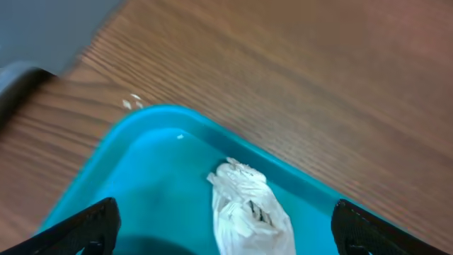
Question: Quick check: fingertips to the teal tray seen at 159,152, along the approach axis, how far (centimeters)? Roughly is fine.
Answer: 8 cm

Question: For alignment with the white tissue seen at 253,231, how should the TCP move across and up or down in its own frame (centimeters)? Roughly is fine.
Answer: 2 cm right, then 5 cm down

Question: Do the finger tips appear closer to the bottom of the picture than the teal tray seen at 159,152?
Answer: yes

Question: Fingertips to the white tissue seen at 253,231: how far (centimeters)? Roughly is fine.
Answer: 6 cm

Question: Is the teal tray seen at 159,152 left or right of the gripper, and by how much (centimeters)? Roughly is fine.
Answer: 5 cm left

